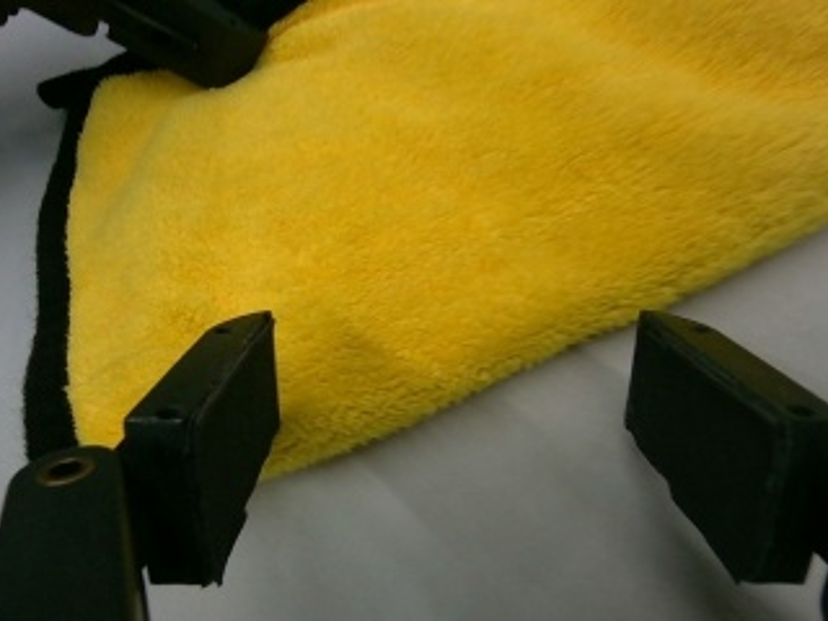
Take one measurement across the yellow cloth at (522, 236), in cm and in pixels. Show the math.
True size ~ 18.3 cm
Opposite edges: (68, 236), (798, 236)
Size in the image = 798 - 68 = 730 px
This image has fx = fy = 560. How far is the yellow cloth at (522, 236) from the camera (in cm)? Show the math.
Distance from the camera = focal length * true size / size in the image = 560 * 18.3 / 730 = 14.0 cm
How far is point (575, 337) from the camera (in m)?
0.118
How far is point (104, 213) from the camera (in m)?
0.158
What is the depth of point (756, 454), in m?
0.063
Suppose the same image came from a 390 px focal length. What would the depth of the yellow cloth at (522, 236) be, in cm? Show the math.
Distance from the camera = focal length * true size / size in the image = 390 * 18.3 / 730 = 9.8 cm
